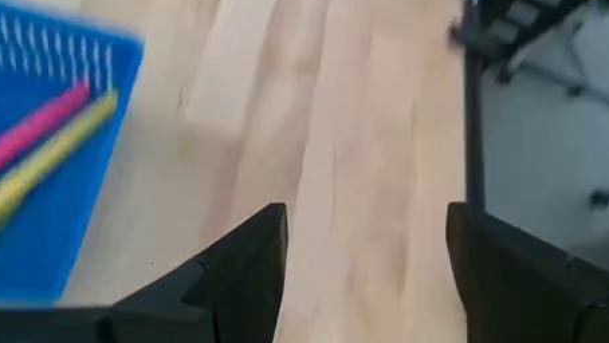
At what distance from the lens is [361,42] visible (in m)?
0.393

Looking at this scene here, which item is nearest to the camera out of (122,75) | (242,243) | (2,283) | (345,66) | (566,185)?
(242,243)

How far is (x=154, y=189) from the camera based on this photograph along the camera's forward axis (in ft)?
0.957

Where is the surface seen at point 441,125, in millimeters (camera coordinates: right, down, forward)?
(126, -42, 389)

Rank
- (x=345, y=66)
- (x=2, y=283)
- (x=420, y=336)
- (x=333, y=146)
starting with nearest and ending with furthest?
1. (x=2, y=283)
2. (x=420, y=336)
3. (x=333, y=146)
4. (x=345, y=66)

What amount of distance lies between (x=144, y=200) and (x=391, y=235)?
179 millimetres

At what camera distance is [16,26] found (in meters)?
0.253

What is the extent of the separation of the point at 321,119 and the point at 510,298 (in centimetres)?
28.3

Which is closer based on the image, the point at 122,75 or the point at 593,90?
the point at 122,75

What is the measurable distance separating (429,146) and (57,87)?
11.32 inches

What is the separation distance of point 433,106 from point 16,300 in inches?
13.20

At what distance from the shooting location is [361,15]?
40.4cm

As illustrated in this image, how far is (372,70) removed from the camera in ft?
1.264

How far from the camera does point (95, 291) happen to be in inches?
10.33

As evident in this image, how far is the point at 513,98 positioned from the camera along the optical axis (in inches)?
66.72

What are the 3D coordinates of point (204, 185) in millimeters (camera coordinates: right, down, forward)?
(-68, 9, 303)

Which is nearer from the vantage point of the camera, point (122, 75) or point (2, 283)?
point (2, 283)

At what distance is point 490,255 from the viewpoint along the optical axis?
82mm

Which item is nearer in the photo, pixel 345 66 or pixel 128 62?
pixel 128 62

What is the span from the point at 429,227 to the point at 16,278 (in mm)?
278

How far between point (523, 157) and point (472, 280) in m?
1.714

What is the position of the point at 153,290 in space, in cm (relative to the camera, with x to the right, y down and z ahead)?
(-2.2, 1.7, 6.6)

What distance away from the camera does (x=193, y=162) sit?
306 mm
